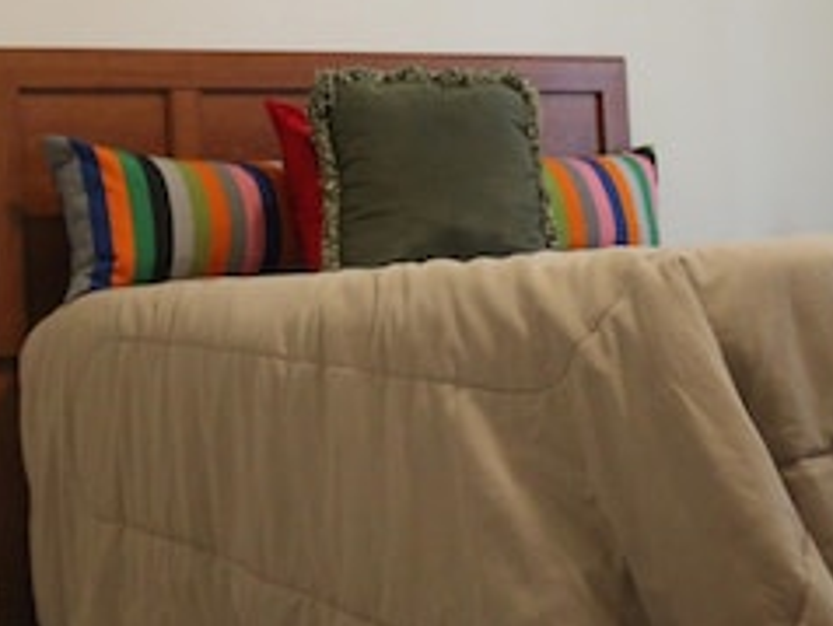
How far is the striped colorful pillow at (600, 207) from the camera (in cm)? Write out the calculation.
Edge pixels: (546, 201), (656, 201)
Actual span ≈ 19.7 cm
Span in the image = 656 − 546 = 110 px
Focal length ≈ 1520 px
Depth = focal length × actual span / span in the image = 1520 × 19.7 / 110 = 272.2 cm
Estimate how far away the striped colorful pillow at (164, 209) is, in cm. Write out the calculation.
Edge pixels: (62, 221), (283, 221)
Actual span ≈ 35.3 cm
Span in the image = 283 − 62 = 221 px
Depth = focal length × actual span / span in the image = 1520 × 35.3 / 221 = 242.8 cm
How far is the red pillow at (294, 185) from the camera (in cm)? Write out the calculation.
Edge pixels: (286, 98), (319, 269)
Actual span ≈ 28.7 cm
Span in the image = √((319 − 286)² + (269 − 98)²) = 174 px
Depth = focal length × actual span / span in the image = 1520 × 28.7 / 174 = 250.7 cm
